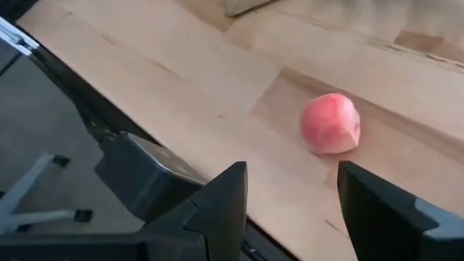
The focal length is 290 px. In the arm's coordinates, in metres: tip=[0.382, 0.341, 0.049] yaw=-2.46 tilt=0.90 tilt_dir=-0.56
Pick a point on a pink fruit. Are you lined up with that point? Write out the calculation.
Pink fruit: pixel (330, 117)
Spot straight below the gripper: (327, 202)
Error right in the image ≈ 0.010 m
Error up in the image ≈ 0.036 m
Image right, in the arm's axes = (cos(yaw), sin(yaw)) = (cos(-2.46), sin(-2.46)) = (-0.777, -0.630)
Image up, in the arm's axes = (-sin(yaw), cos(yaw)) = (0.630, -0.777)
Move = error right · image right + error up · image up = 0.010 · (-0.777, -0.630) + 0.036 · (0.630, -0.777) = (0.015, -0.034) m
Goal = tip + move = (0.382, 0.341) + (0.015, -0.034) = (0.397, 0.307) m
Distance to move = √(0.015² + (-0.034)²) = 0.037 m
Lined up (within 0.02 m)? 0.037 ≥ 0.02, so no
